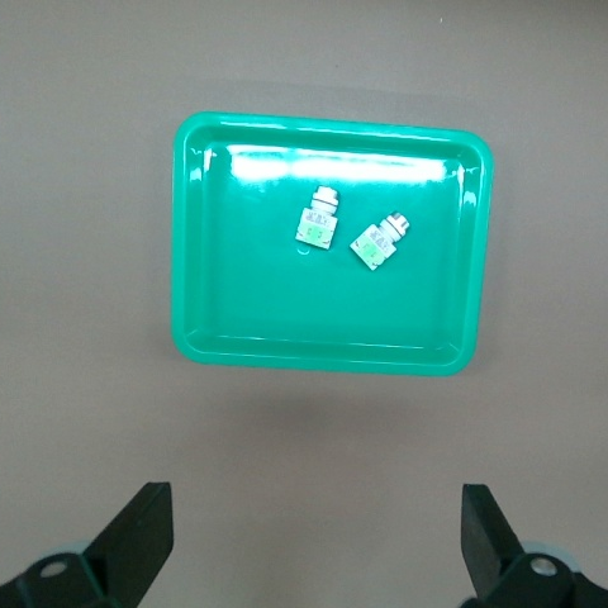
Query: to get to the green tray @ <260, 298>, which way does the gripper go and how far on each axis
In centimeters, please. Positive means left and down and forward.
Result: +9.1, -4.0, +39.6
